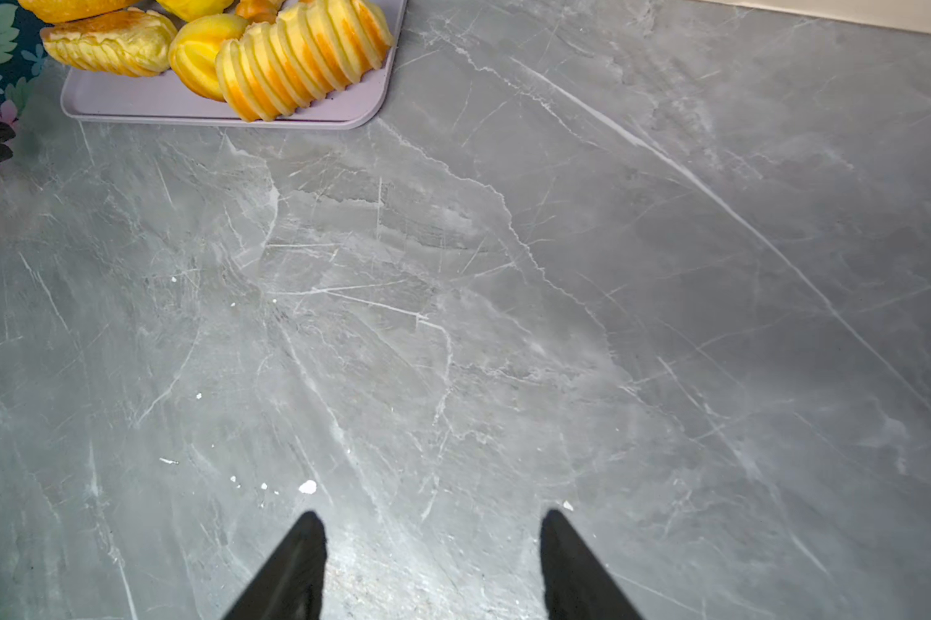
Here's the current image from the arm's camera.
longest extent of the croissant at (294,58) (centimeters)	14.6
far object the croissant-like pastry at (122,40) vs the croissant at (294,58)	croissant-like pastry
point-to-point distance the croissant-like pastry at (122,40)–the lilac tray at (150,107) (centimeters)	5.7
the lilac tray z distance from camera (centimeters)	43.1
